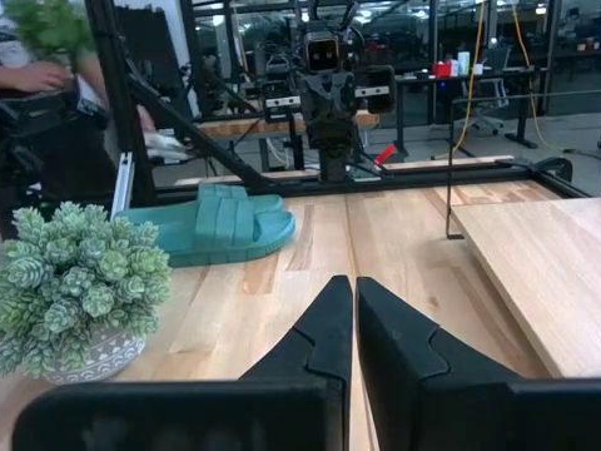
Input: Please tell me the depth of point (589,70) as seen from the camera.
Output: about 4.09 meters
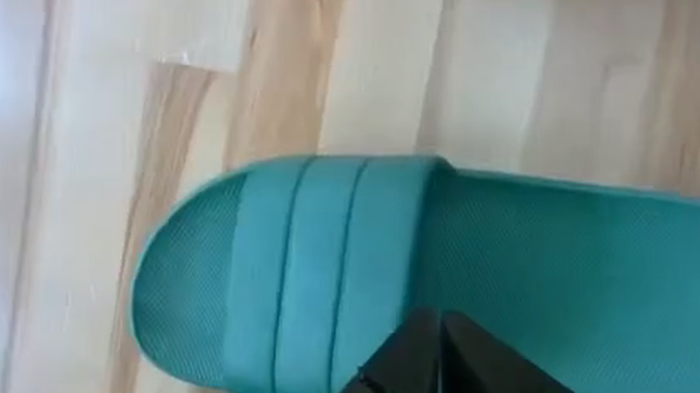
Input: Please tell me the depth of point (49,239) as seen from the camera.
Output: about 0.28 meters
